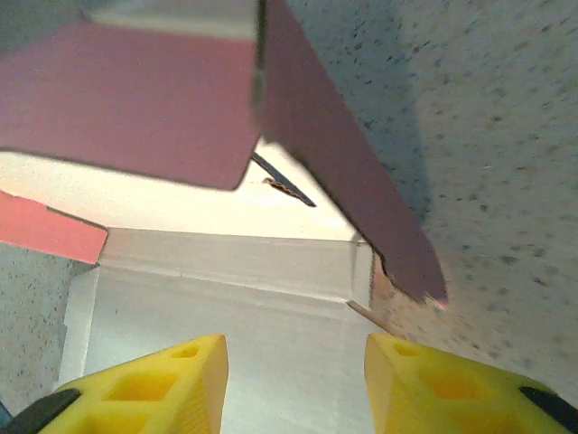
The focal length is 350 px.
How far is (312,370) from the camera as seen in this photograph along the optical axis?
0.16 metres

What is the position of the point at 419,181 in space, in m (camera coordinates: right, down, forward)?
(0.055, -0.017, 0.149)

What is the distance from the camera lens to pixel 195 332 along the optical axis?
0.20 metres

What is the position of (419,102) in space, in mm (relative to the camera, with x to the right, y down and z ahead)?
(56, -52, 154)

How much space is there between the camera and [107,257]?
25.5 centimetres

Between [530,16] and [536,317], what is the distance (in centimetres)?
11.4

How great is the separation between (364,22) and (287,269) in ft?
0.42

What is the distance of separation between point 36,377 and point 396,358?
0.33 m

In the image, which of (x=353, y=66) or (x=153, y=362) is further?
(x=353, y=66)

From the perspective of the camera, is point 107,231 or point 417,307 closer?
point 417,307

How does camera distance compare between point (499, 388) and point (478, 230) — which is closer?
point (499, 388)

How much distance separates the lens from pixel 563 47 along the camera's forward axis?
12.9cm

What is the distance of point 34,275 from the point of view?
0.31 metres

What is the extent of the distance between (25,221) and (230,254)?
125 mm

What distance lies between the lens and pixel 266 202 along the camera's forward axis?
0.13m

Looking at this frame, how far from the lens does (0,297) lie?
0.34 m

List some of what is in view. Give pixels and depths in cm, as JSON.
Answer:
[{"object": "whitish floor", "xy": [34, 312], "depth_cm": 29.9}]

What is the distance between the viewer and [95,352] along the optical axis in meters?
0.25
